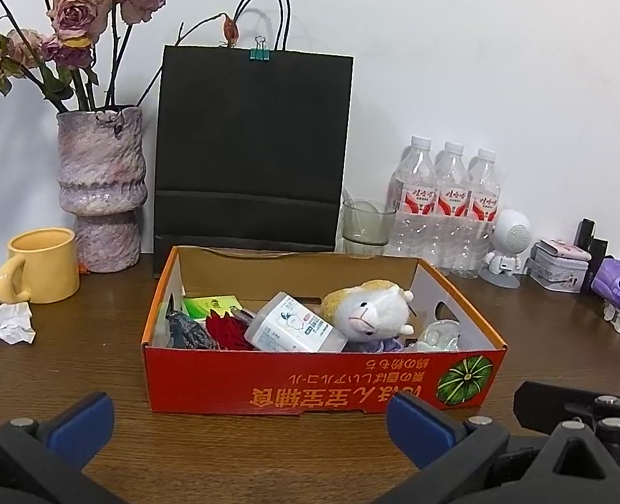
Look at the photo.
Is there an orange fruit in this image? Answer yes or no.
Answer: no
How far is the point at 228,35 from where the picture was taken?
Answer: 53.9cm
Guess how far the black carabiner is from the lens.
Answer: No black carabiner in view, so I can't say.
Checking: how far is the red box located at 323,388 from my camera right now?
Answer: 35.1cm
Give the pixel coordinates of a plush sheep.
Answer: 372,310
